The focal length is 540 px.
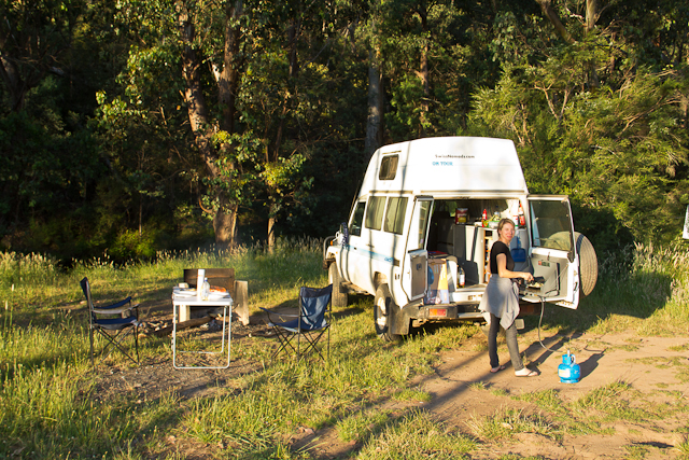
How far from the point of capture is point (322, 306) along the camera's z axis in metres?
6.48

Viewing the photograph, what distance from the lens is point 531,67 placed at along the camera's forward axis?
45.4 ft

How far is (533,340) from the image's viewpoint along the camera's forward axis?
7.94 metres

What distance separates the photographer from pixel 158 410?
486 cm

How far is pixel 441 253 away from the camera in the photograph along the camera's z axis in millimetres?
7625

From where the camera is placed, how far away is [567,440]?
4535mm

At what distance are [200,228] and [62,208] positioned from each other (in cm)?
602

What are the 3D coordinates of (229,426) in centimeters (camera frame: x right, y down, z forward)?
(-98, 167, 460)

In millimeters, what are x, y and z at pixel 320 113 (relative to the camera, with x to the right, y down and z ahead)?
(-859, -4125, 19141)

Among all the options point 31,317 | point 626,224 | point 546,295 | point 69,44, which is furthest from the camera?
point 69,44

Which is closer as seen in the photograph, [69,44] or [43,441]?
[43,441]

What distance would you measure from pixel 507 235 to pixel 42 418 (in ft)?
16.2

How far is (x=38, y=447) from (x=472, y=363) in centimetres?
475

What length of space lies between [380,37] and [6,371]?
18417 mm

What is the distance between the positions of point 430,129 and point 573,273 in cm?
1658

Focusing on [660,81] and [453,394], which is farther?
[660,81]

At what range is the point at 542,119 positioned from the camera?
13.0m

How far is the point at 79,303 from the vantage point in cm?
1001

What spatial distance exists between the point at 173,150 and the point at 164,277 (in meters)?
8.52

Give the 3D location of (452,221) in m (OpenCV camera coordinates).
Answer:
(1.75, -0.14, 8.73)

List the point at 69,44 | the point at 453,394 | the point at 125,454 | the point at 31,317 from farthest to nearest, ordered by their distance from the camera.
the point at 69,44
the point at 31,317
the point at 453,394
the point at 125,454

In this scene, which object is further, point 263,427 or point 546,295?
point 546,295

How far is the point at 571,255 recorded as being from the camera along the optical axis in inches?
272
